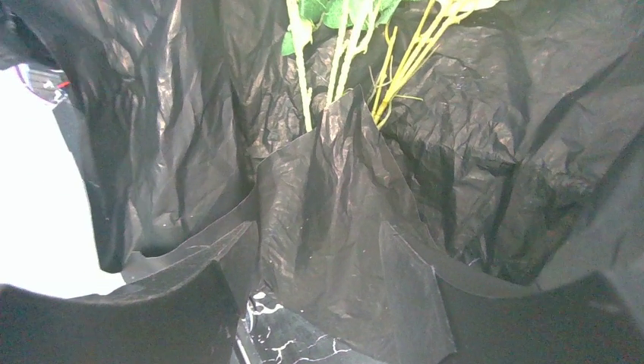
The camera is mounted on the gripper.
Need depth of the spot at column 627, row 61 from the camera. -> 204 millimetres.
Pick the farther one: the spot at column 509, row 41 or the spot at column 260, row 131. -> The spot at column 260, row 131.
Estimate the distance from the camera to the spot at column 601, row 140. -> 190 millimetres.
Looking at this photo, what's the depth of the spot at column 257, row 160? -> 337 millimetres.
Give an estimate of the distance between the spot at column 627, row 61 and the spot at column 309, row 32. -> 229 millimetres.
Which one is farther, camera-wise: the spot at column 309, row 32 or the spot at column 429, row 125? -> The spot at column 309, row 32.
